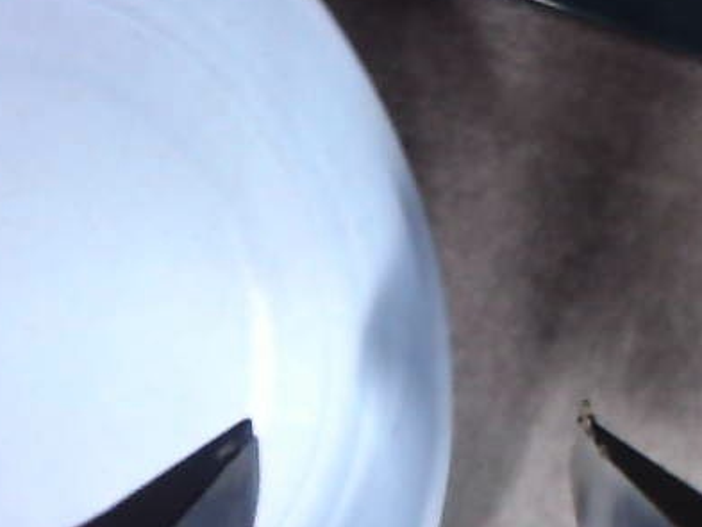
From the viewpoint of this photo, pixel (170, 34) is 160 mm away.
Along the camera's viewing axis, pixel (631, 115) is 133 mm out.
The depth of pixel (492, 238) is 145 mm.
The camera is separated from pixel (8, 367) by 189 mm.
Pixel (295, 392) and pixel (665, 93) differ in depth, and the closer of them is pixel (665, 93).
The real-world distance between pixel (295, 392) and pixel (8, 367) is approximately 70 mm.
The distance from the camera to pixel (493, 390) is 150 mm.
